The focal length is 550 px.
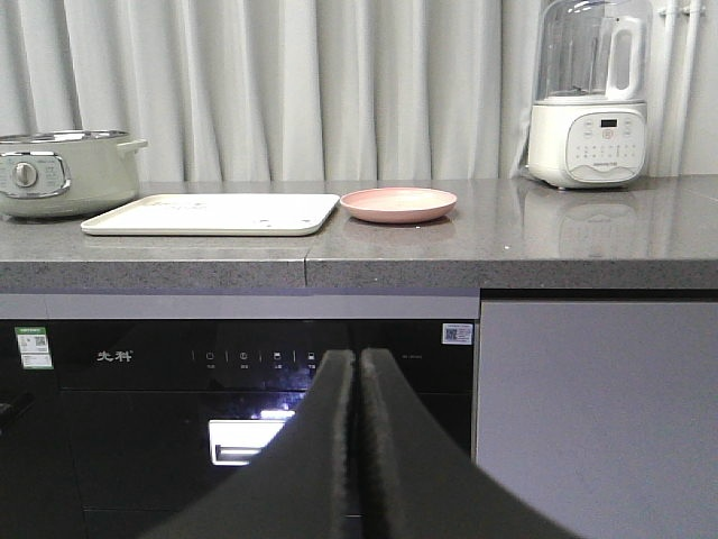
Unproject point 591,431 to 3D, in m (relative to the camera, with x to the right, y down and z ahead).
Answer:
(0.322, 0.246, 0.775)

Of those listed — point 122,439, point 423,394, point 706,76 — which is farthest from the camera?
point 706,76

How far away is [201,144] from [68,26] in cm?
39.1

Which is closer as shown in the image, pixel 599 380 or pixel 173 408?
pixel 599 380

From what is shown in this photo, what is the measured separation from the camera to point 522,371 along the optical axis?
0.757 meters

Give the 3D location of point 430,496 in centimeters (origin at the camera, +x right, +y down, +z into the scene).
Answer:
(0.9, 2.9, 6.7)

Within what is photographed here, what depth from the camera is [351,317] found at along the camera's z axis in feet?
2.476

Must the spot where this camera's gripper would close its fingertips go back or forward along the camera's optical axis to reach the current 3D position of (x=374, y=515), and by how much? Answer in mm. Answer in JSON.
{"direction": "back", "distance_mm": 36}

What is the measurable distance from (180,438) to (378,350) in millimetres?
805

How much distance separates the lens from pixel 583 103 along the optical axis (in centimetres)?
106.8

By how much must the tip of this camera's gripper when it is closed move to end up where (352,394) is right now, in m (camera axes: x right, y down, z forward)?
(-0.001, -0.005, -0.022)

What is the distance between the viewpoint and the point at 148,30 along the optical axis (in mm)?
1271

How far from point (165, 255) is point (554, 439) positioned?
1.952 ft

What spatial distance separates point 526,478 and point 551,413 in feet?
0.366

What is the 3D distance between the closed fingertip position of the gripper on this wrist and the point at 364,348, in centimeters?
65.4

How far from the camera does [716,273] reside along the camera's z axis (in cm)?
69.0

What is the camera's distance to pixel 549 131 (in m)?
1.117

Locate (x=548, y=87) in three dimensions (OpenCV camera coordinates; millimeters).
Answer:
(404, -356, 1191)

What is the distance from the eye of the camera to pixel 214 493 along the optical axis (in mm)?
67

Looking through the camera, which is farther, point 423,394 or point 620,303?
point 423,394

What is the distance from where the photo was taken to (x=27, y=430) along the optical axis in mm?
838

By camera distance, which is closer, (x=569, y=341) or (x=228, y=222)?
(x=569, y=341)

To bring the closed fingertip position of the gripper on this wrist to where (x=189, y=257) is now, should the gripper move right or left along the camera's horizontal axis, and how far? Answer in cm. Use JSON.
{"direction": "left", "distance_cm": 22.6}

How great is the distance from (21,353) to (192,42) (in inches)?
30.54

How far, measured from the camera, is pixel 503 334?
2.439 feet

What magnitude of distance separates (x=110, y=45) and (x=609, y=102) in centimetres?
110.5

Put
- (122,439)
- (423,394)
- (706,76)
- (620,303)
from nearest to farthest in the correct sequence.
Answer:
(620,303)
(423,394)
(122,439)
(706,76)
